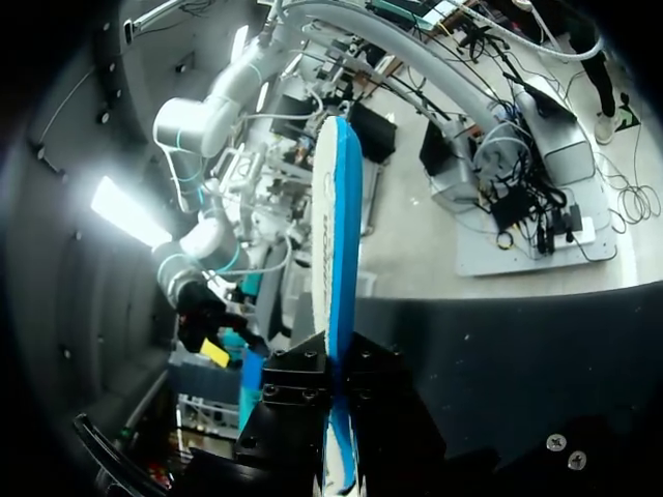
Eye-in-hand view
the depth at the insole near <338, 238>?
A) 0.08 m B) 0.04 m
A
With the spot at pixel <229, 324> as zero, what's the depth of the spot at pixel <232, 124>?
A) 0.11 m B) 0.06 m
B
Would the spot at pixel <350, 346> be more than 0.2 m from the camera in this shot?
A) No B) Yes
A
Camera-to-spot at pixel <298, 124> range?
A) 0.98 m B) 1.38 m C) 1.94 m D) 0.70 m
C
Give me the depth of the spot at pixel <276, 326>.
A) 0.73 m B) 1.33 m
B
